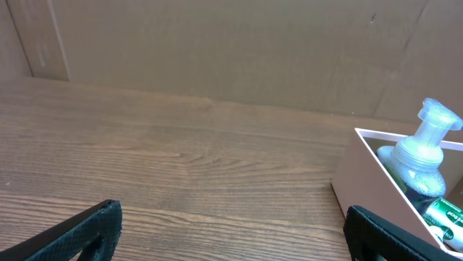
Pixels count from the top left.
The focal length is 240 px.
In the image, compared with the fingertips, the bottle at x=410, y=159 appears higher.
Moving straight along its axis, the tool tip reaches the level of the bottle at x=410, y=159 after 13.8 cm.
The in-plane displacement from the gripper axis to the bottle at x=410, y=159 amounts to 19.0 cm right and 6.3 cm down.
